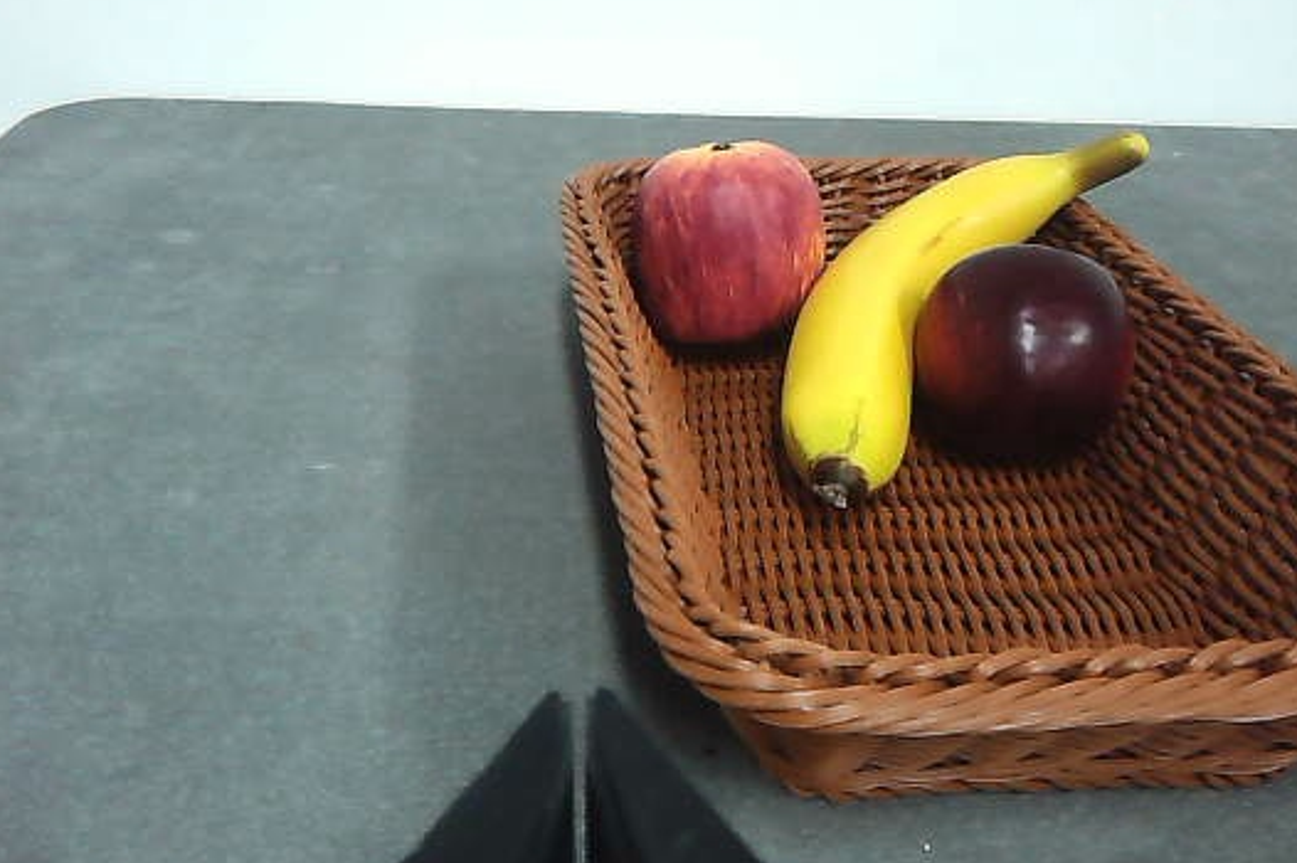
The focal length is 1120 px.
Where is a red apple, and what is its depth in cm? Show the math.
Location: (728, 230)
Edge pixels: (728, 144), (728, 341)
Size in pixels = 341 − 144 = 197 px
Actual size ≈ 6.9 cm
Distance from the camera = focal length × actual size ÷ size in pixels = 1120 × 6.9 ÷ 197 = 39.2 cm
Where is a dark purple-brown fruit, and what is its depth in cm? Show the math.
Location: (1024, 329)
Edge pixels: (1024, 245), (1024, 459)
Size in pixels = 459 − 245 = 214 px
Actual size ≈ 6.6 cm
Distance from the camera = focal length × actual size ÷ size in pixels = 1120 × 6.6 ÷ 214 = 34.5 cm
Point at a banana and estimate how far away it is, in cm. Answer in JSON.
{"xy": [849, 353], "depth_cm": 34.3}
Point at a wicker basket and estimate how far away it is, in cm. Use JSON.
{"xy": [1118, 615], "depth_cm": 30.4}
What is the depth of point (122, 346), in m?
0.43
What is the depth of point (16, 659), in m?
0.29
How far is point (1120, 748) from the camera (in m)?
0.25
